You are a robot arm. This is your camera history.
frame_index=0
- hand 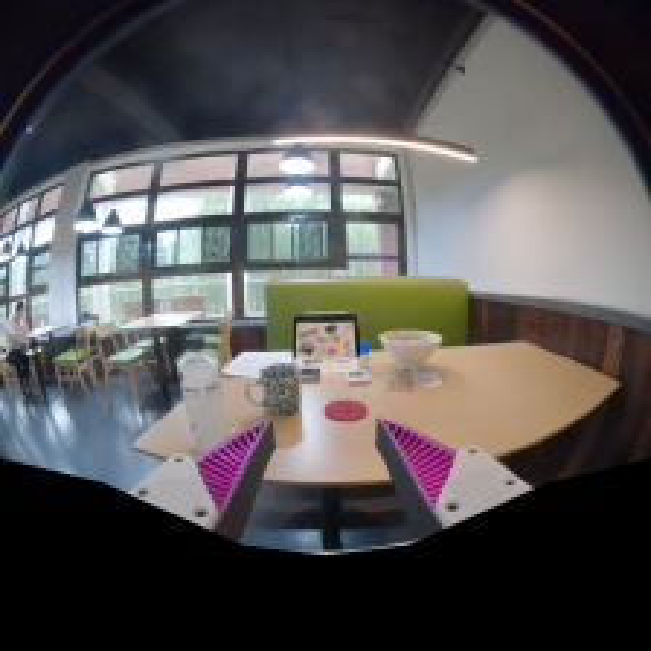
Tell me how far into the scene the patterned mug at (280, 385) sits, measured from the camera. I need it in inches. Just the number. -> 18.9
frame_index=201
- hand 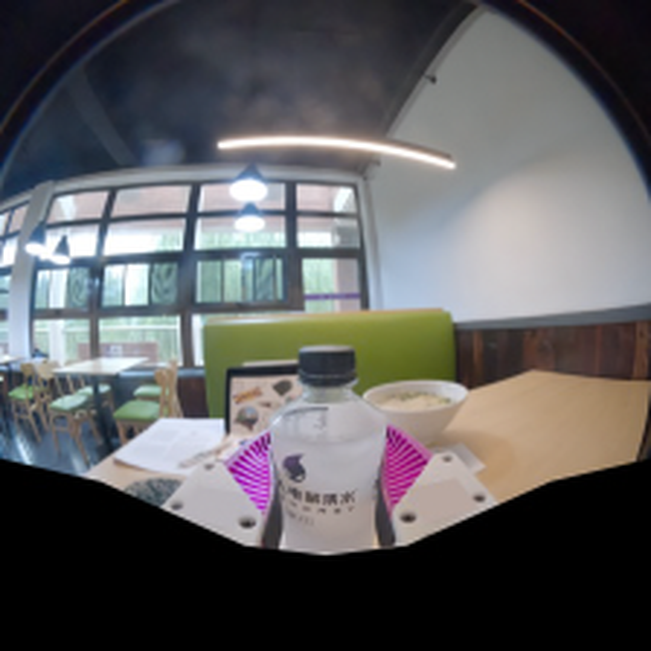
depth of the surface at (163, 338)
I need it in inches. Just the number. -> 98.8
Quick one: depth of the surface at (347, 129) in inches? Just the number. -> 88.8
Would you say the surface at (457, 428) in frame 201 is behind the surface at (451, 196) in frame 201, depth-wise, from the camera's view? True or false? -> False
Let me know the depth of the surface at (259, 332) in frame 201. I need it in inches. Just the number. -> 47.6
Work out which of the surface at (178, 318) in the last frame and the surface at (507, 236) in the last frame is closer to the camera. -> surface at (507, 236) in the last frame
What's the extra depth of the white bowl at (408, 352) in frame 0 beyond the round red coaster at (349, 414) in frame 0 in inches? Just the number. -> 8.1
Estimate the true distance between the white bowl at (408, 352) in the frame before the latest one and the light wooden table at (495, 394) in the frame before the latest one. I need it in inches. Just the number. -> 11.0
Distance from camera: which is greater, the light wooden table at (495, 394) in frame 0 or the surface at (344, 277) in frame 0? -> surface at (344, 277) in frame 0
